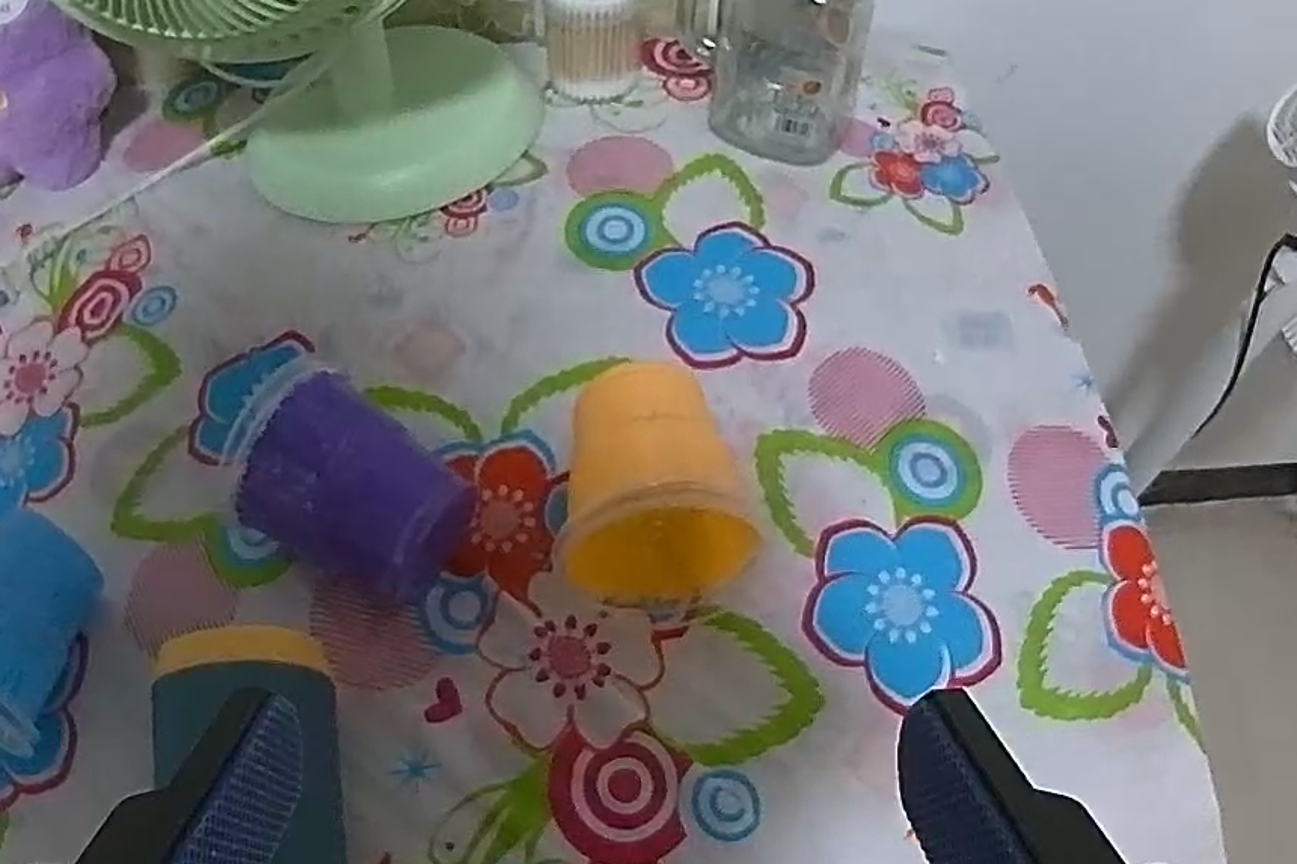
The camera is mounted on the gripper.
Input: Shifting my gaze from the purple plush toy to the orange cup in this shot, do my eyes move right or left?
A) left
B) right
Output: B
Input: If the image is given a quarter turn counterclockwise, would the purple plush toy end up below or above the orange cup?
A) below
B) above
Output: A
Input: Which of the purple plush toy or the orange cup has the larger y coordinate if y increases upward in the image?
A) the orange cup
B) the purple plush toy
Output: B
